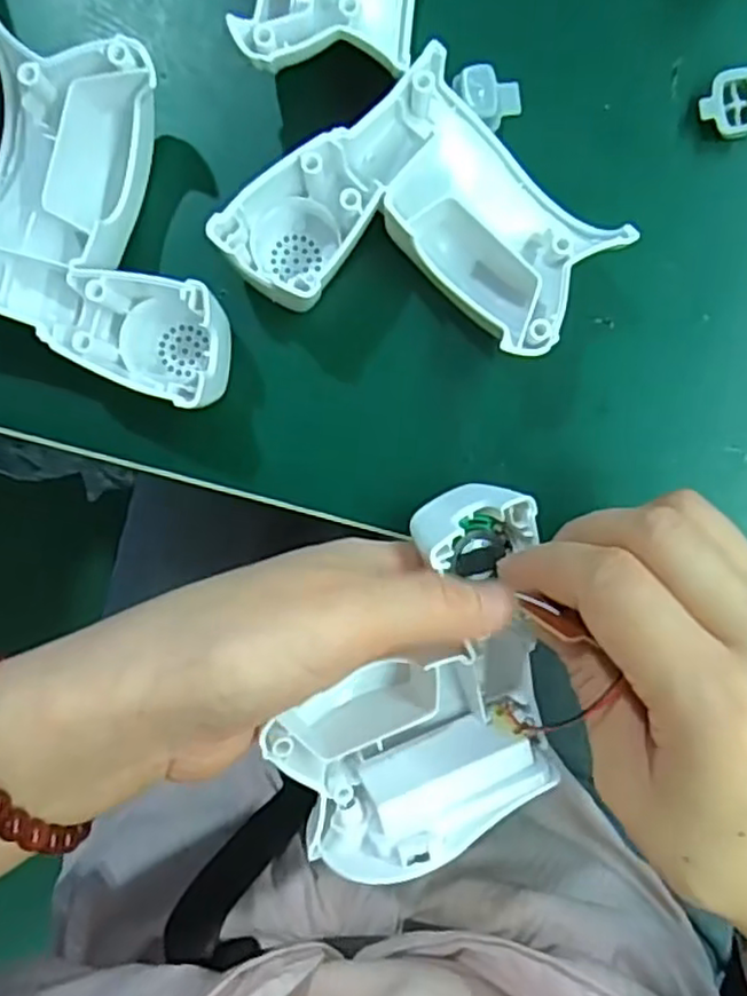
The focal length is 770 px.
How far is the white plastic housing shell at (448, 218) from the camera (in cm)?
25.8
